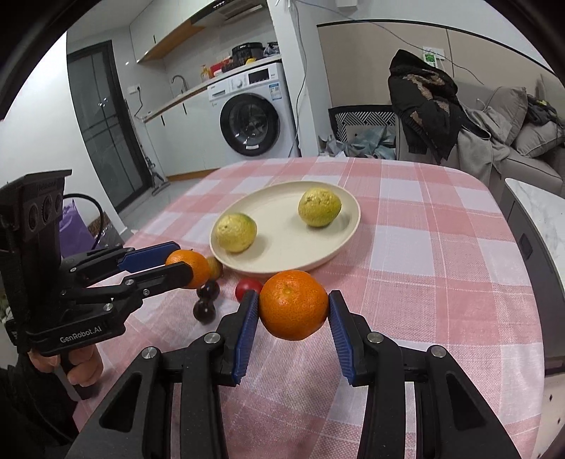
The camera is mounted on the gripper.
The spot at pixel 155,296 sits 9.5 inches from the camera.
Looking at the spot at pixel 163,172 and the spot at pixel 407,238, the one further back is the spot at pixel 163,172.
From where the picture was taken, the spot at pixel 459,167 is about 30.9 inches away.
Of the spot at pixel 223,339 and the spot at pixel 273,284, the camera is closer to the spot at pixel 223,339.
The z-distance from the camera to the spot at pixel 135,218 is 67.3 inches.
